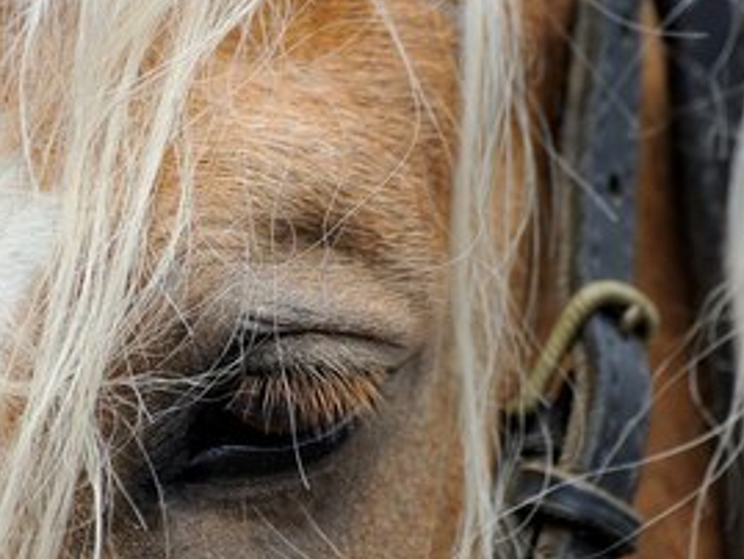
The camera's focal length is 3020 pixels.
Operator: Can you estimate how long the brass buckle is?
Robot: 32 mm
Operator: What's the depth to the brass buckle?
Robot: 550 mm
